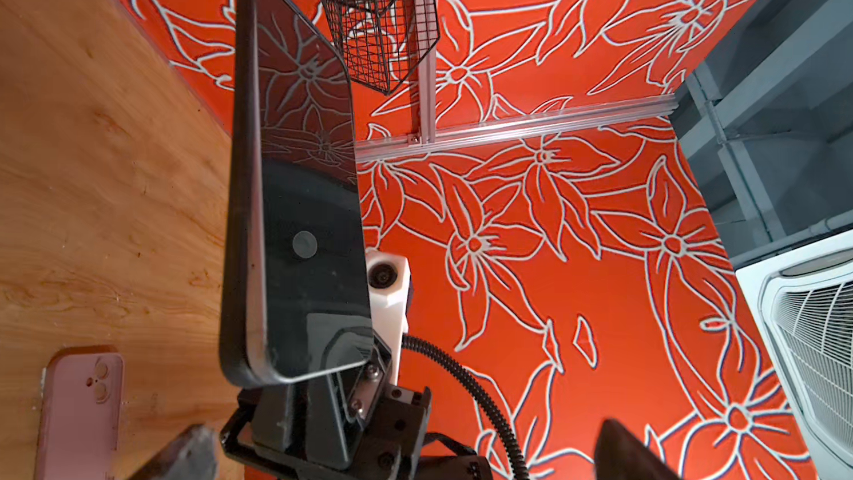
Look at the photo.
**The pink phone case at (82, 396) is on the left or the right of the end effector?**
left

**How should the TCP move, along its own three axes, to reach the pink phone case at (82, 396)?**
29.0 cm left, then 20.6 cm down, then 18.8 cm forward

